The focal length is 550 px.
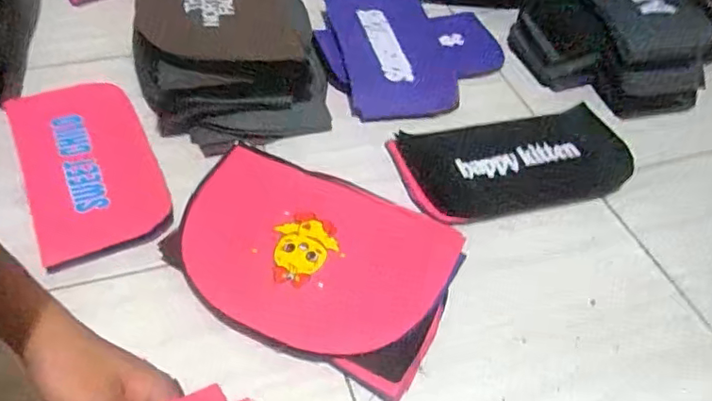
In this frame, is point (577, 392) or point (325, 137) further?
point (325, 137)

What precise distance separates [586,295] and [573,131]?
0.846 ft

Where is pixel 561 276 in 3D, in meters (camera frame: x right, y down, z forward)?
(0.231, 0.088, 0.648)

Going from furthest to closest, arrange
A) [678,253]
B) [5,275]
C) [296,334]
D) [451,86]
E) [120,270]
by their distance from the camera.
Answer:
1. [451,86]
2. [678,253]
3. [120,270]
4. [296,334]
5. [5,275]

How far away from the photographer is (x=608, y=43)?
2.944 feet

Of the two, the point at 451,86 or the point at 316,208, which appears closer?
the point at 316,208

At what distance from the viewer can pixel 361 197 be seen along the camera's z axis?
2.123 feet

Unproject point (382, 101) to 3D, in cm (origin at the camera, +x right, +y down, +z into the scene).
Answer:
(3.6, -14.3, 82.3)

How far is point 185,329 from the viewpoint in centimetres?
55.8

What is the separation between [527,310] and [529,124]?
0.301 meters

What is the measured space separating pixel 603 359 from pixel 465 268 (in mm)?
163

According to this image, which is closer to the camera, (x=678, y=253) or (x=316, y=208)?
(x=316, y=208)

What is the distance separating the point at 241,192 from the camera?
0.626m

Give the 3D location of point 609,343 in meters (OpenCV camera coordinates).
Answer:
(0.263, 0.151, 0.597)

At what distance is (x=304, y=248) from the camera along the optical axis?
0.588 m

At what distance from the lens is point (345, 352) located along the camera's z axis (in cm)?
51.5

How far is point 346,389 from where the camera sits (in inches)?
20.83

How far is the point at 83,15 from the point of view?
0.900 meters

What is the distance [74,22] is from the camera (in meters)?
0.899

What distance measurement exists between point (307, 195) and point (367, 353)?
19.6 cm

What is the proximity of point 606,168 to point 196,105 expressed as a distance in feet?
1.782

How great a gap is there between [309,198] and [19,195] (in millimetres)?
364

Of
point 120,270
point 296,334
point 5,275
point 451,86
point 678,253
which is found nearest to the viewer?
point 5,275
